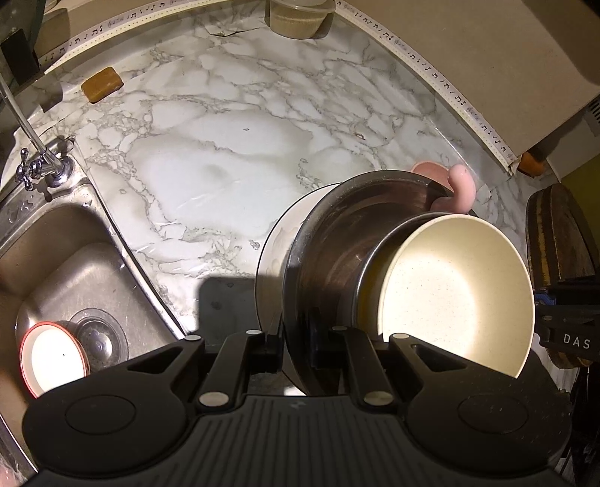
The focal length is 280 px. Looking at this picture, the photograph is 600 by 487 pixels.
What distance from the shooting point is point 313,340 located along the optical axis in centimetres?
10.5

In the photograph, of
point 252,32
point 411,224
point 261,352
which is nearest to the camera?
point 261,352

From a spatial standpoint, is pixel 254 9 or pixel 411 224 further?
pixel 254 9

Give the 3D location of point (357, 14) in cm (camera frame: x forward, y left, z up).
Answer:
(33.7, -10.2, 39.1)

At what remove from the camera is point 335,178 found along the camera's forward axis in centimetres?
29.1

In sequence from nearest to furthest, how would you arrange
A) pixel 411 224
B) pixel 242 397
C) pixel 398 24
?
pixel 242 397 → pixel 411 224 → pixel 398 24

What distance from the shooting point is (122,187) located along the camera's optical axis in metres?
0.231

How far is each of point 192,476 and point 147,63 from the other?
430mm

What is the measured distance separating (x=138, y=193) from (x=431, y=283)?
10.11 inches

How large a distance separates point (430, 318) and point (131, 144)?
315 millimetres

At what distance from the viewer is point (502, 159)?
0.318m

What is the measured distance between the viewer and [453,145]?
1.209 feet

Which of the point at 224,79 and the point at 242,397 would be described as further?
the point at 224,79

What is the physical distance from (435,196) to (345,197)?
0.073 metres

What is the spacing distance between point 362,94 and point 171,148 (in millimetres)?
272

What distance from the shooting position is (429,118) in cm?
37.1

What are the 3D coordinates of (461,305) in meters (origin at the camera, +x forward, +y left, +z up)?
(0.160, -0.109, -0.037)

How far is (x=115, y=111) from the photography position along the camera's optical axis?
0.251 metres

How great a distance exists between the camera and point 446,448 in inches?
1.54

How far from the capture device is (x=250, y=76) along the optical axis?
31.3 cm

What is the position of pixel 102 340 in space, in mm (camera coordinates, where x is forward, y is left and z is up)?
(321, 284, -134)

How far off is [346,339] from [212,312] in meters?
0.156

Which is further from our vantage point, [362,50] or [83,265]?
[362,50]
